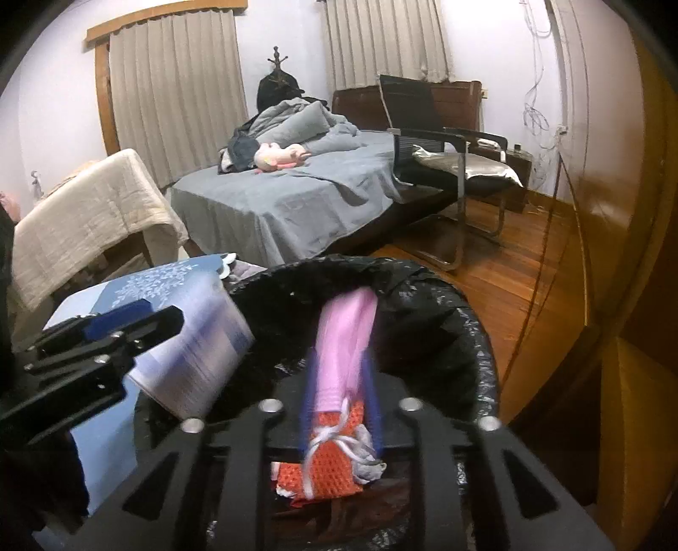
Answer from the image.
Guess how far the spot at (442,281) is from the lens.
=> 25.6 cm
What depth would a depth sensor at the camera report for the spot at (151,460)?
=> 4.6 cm
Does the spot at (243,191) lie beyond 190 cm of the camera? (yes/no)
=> no
